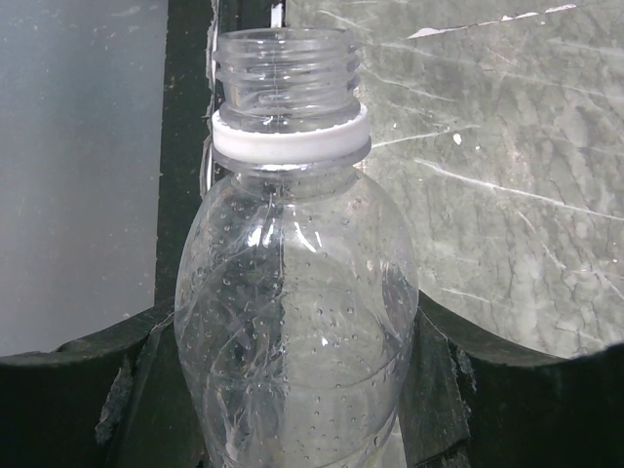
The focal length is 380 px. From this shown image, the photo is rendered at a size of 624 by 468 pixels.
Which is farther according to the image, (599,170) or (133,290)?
(133,290)

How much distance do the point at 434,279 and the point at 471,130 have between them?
4.23 inches

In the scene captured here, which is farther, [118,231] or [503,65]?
[118,231]

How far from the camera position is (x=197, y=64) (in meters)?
0.34

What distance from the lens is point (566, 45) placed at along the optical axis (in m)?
0.25

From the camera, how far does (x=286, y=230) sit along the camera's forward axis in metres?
0.07

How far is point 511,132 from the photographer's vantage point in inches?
10.19

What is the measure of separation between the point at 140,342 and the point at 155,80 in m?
0.34

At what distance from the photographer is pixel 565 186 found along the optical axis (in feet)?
0.80

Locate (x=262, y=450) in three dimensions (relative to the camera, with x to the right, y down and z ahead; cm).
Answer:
(-1.2, 4.7, 8.2)

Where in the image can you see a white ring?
[290,136]

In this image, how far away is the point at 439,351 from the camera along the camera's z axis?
0.08 metres

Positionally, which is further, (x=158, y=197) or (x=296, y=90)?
(x=158, y=197)

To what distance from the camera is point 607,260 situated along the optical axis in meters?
0.23

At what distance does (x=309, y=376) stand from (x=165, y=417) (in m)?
0.04

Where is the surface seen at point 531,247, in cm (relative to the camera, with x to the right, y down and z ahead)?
(13.8, 1.0, 24.6)

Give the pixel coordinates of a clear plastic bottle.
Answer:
(292,311)

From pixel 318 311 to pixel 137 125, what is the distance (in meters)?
0.35

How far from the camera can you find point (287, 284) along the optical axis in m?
0.07
